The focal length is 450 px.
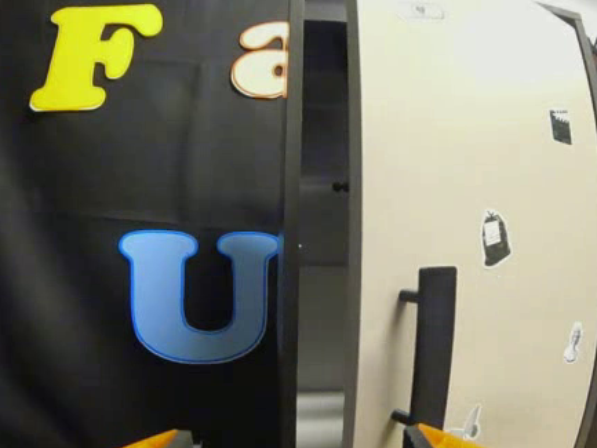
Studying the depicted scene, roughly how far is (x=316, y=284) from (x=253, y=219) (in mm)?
246

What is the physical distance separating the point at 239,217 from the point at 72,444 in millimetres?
676

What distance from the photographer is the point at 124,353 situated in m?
0.784

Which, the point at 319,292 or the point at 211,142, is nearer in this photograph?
the point at 319,292

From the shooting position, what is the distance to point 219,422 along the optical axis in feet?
2.613

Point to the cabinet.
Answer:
(312, 137)

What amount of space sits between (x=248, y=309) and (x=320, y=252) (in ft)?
0.789

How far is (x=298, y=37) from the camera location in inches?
16.73

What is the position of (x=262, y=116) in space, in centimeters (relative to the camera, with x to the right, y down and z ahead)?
(-7.4, -25.2, 88.4)

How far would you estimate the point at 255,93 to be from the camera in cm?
89.4

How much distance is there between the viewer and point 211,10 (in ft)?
2.957

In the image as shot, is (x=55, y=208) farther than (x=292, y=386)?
Yes

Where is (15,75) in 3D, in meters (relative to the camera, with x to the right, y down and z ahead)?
(-0.635, -0.382, 0.792)

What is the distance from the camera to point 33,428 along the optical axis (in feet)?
2.419

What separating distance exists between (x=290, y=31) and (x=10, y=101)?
72.8cm

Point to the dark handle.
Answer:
[433, 345]

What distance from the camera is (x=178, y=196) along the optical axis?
83.1 cm

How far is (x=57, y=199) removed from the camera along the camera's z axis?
2.594ft

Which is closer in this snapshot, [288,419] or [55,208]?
[288,419]
